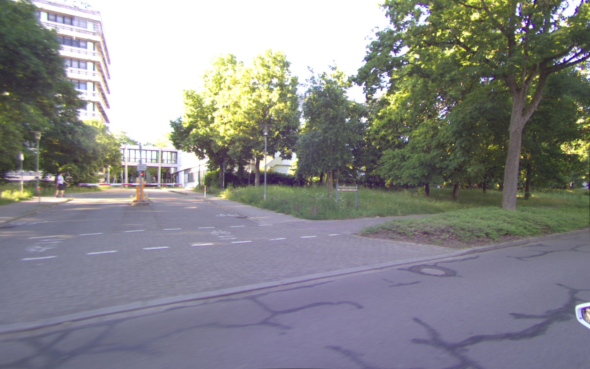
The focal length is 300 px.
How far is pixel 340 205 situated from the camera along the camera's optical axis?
42.8 ft

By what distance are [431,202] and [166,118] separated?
80.7 feet

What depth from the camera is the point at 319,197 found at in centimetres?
1305

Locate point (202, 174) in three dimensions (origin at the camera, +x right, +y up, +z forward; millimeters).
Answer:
(-13752, 1648, 43682)

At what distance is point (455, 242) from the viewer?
7.91 m

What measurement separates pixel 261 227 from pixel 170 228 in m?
2.64

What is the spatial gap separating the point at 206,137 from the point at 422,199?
19.3 m

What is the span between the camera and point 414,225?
8738 millimetres

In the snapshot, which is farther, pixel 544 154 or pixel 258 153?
pixel 544 154

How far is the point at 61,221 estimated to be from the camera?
956 cm

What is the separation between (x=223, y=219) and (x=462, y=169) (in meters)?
14.7

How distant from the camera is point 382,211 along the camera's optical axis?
539 inches

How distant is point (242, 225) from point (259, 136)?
15.2 metres

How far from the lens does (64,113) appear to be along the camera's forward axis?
3248cm

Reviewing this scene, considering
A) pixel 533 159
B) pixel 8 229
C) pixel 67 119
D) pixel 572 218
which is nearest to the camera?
pixel 8 229

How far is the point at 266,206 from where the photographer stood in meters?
14.9

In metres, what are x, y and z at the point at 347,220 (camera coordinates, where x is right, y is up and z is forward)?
(1.85, -1.20, 11.13)

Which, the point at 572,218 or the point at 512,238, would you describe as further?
the point at 572,218

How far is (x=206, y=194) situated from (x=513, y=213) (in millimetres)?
19459

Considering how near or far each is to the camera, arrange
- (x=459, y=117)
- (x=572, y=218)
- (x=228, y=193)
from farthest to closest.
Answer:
(x=228, y=193), (x=459, y=117), (x=572, y=218)

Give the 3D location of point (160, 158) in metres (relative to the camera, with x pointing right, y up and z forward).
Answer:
(-35.59, 7.12, 78.71)

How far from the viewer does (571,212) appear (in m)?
12.5
